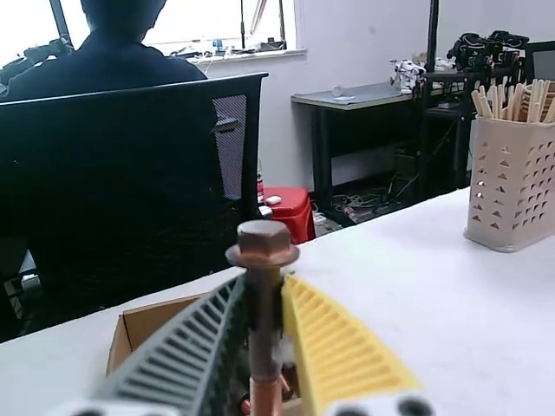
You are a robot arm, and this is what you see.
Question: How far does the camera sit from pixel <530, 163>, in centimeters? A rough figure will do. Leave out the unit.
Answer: 54

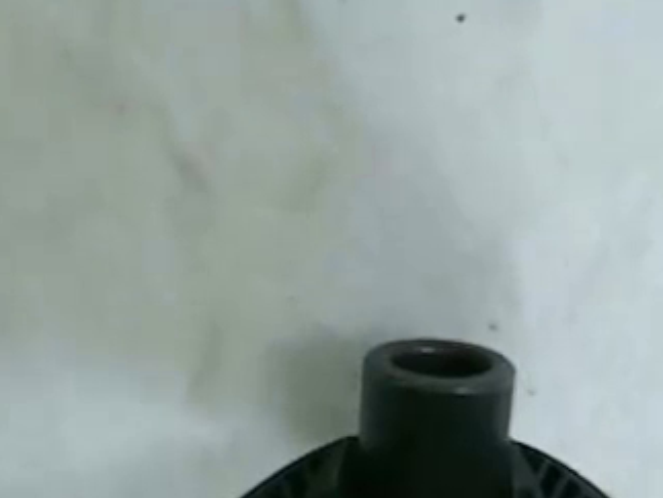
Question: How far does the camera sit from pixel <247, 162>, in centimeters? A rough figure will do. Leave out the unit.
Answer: 12

